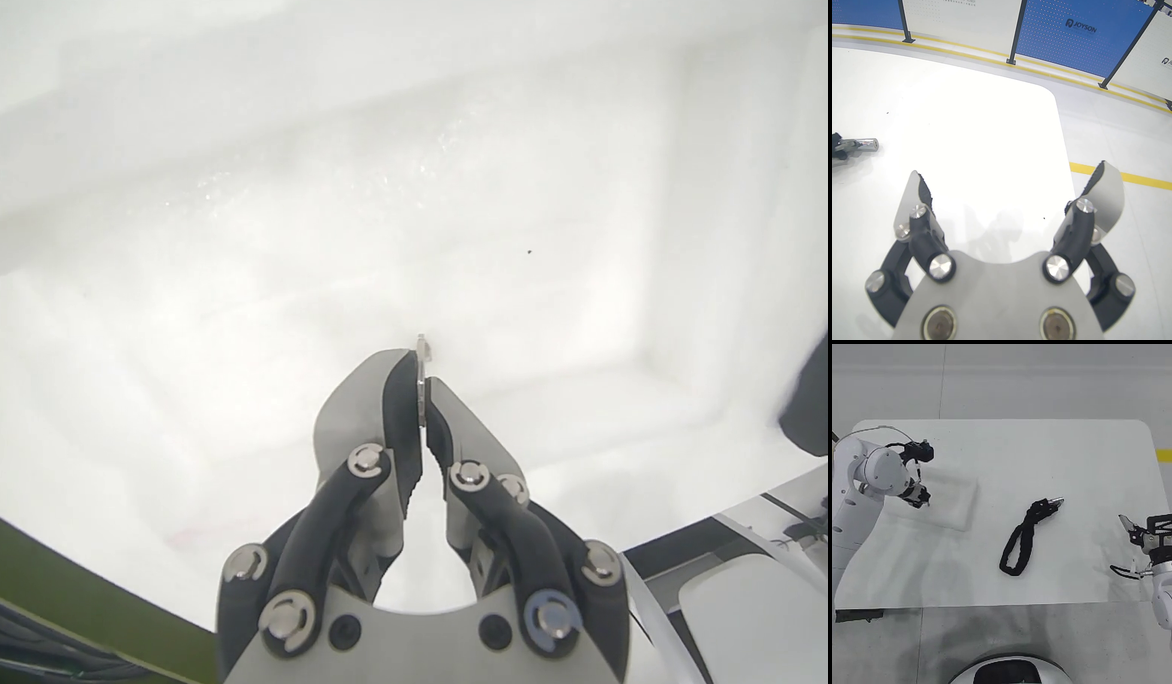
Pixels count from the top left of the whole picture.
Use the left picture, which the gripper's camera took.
<question>As seen in the photo, which lies farther from the camera: the surface at (60, 617) or the white foam tray at (230, 190)?
Options: the surface at (60, 617) | the white foam tray at (230, 190)</question>
<answer>the surface at (60, 617)</answer>
<question>How distant is the white foam tray at (230, 190) from the surface at (146, 570)?
Options: 0.036 m | 0.069 m | 0.135 m | 0.262 m</question>
<answer>0.262 m</answer>
<question>How far away from the viewer does the surface at (300, 159) sit?
Options: 0.130 m | 0.247 m</question>
<answer>0.130 m</answer>
<question>nearer the camera? the surface at (213, 117) or the surface at (146, 570)
Options: the surface at (146, 570) | the surface at (213, 117)</question>
<answer>the surface at (213, 117)</answer>
<question>How much farther away does the surface at (531, 350) sit than the surface at (451, 157)?
Options: 0.078 m | 0.041 m | 0.147 m | 0.022 m</question>
<answer>0.041 m</answer>
<question>For this image, determine the depth of the surface at (351, 159).
Options: 0.093 m | 0.132 m</question>
<answer>0.132 m</answer>
